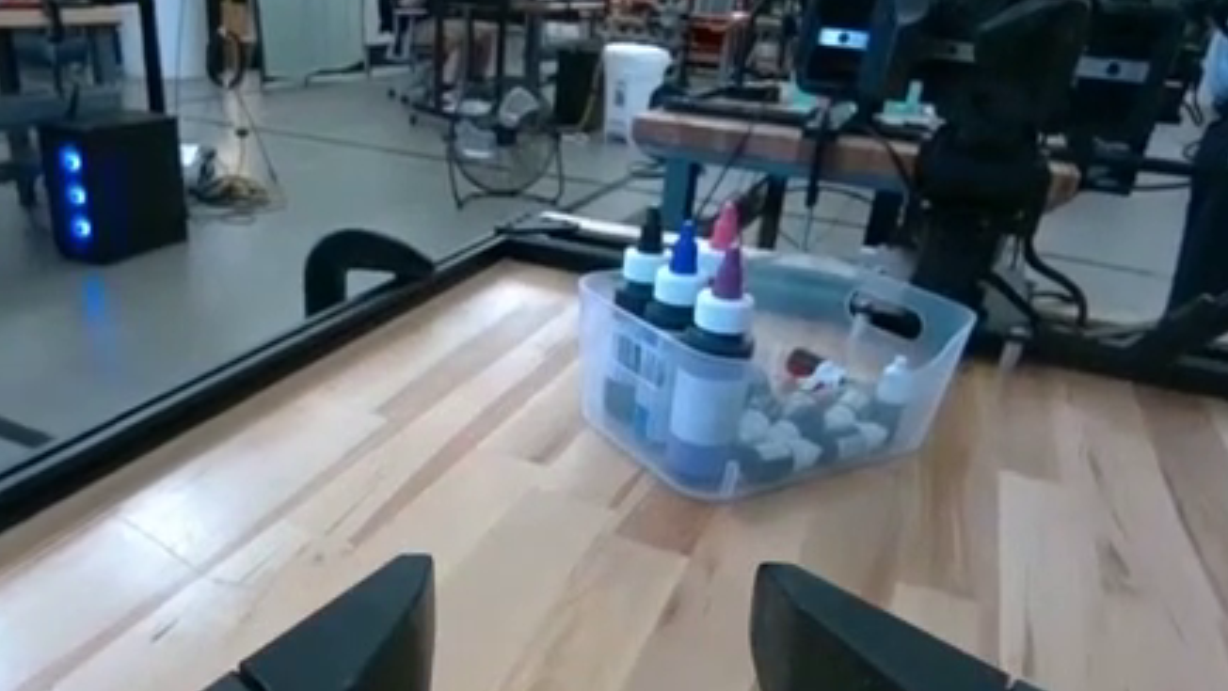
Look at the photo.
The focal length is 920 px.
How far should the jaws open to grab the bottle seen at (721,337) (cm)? 3.3 cm
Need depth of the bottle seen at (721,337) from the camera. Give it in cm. 44.5 cm
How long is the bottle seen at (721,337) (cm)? 12.0 cm
